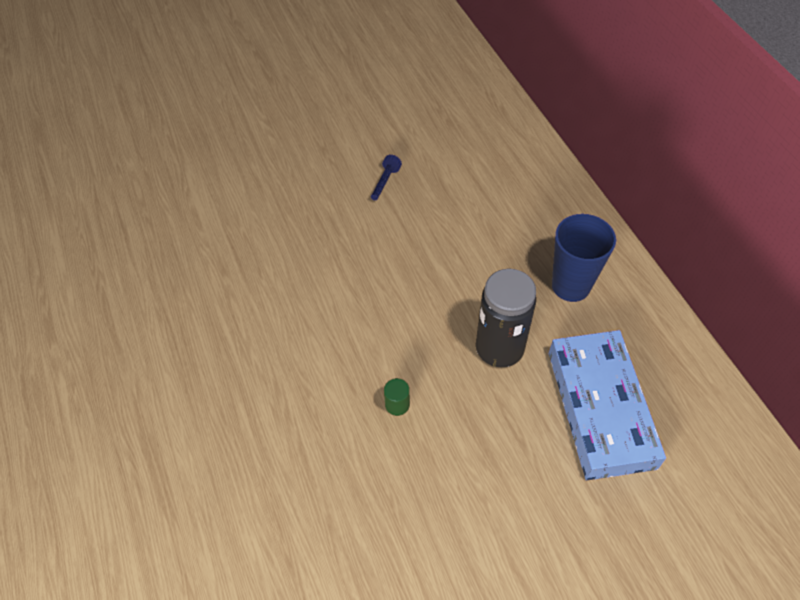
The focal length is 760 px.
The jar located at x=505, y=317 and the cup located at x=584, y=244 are 207 mm apart.
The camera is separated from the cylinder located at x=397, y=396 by 912 mm.
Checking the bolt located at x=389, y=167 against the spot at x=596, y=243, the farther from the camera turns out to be the bolt located at x=389, y=167.
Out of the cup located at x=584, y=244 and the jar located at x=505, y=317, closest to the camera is the jar.
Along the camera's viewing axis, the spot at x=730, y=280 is 1345 mm out.
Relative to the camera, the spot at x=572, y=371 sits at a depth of 931 mm.
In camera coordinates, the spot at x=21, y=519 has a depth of 881 mm.
